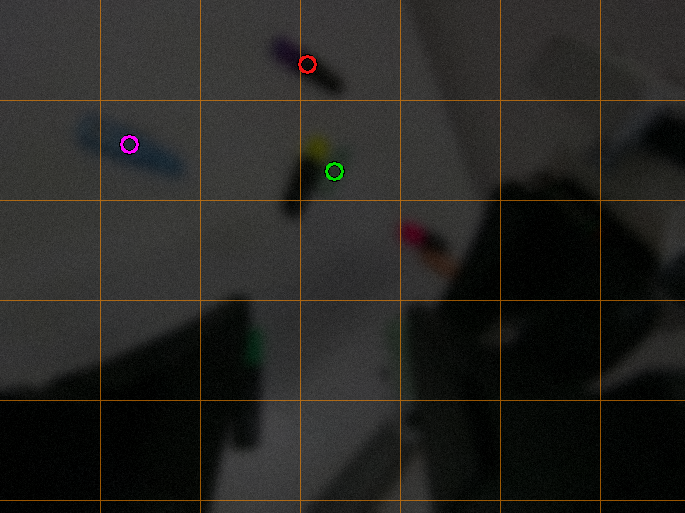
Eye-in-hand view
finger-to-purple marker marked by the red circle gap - 17.1 in.
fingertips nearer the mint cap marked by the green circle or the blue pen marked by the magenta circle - The blue pen.
